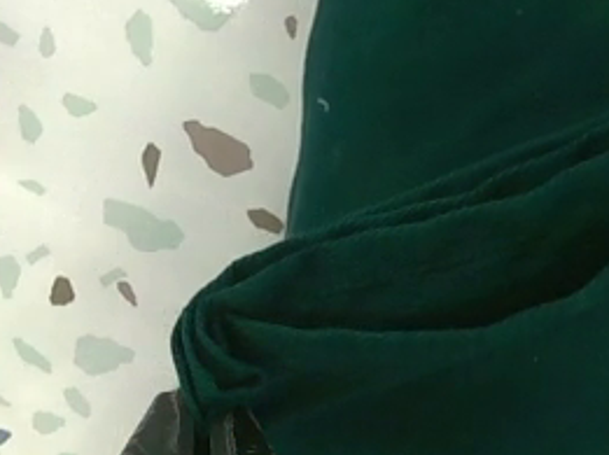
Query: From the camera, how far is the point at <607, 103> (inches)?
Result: 7.1 inches
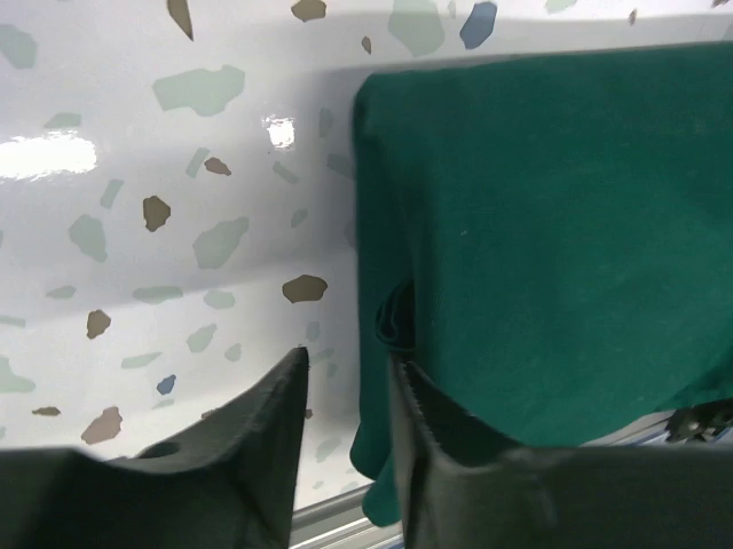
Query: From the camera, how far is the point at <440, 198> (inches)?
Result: 5.1 inches
